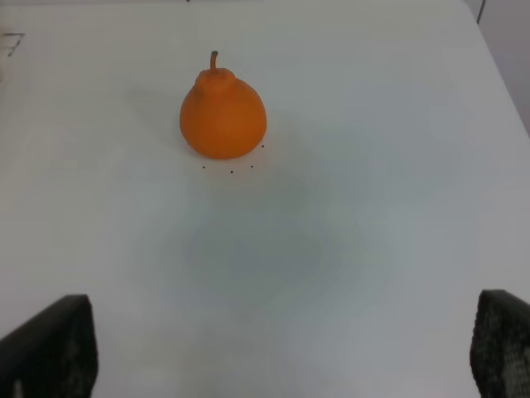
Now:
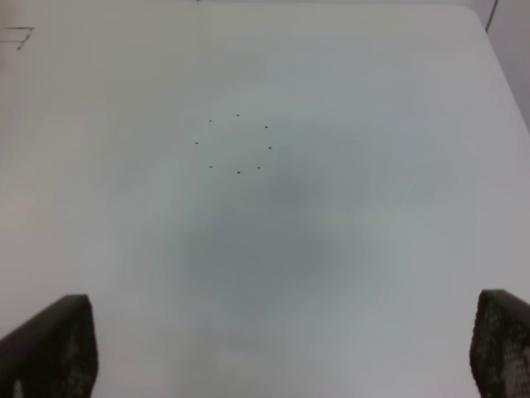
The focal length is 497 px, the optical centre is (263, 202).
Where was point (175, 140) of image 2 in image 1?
[170, 139]
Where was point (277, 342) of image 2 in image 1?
[277, 338]
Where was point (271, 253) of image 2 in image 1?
[269, 249]
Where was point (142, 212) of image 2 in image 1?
[139, 212]
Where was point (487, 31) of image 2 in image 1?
[478, 23]
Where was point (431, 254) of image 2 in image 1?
[431, 244]
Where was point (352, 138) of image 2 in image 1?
[348, 131]
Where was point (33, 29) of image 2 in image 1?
[23, 35]
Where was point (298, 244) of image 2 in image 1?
[296, 239]
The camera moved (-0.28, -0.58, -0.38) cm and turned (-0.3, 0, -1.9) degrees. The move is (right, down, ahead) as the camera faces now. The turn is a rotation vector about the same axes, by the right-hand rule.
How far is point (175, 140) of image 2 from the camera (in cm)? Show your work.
Match in image 1: (170, 139)
Lens distortion: small
With the camera's turn undone = (170, 139) rotated by (0.3, 0, 1.9) degrees = (172, 133)
Parallax in y = 133 - 140 = -7 px, too small to triangulate
Depth ≈ 52.7 cm
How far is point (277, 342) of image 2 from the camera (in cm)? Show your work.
Match in image 1: (277, 338)
Lens distortion: small
With the camera's turn undone = (277, 338) rotated by (0.3, 0, 1.9) degrees = (273, 336)
Parallax in y = 336 - 342 = -6 px, too small to triangulate
Depth ≈ 38.1 cm
